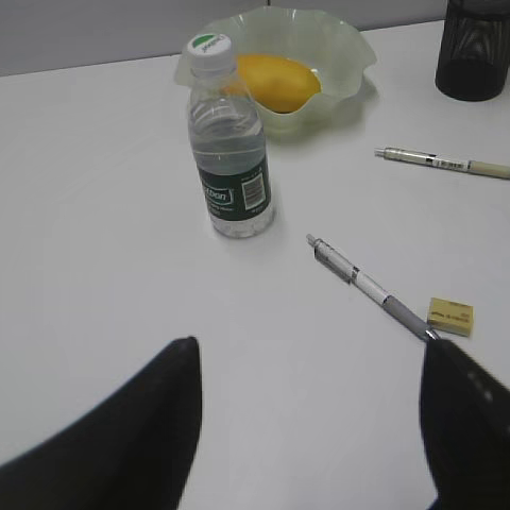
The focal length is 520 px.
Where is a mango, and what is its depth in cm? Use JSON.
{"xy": [282, 84], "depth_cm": 55.9}
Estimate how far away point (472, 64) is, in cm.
56.7
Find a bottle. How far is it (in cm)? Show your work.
Position in the image: (225, 124)
Endpoints: (190, 142), (262, 128)
Size in the image = √((262 - 190)² + (142 - 128)²) = 73 px
Actual size ≈ 5.6 cm
Distance from the camera = focal length · actual size / size in the image = 520 · 5.6 / 73 = 39.9 cm
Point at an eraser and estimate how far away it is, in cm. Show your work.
Position in the image: (447, 316)
Endpoints: (447, 332), (454, 302)
Size in the image = √((454 - 447)² + (332 - 302)²) = 31 px
Actual size ≈ 2.4 cm
Distance from the camera = focal length · actual size / size in the image = 520 · 2.4 / 31 = 40.3 cm
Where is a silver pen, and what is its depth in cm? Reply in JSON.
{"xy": [397, 154], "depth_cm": 53.0}
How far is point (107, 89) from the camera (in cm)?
64.3
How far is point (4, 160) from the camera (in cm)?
55.8
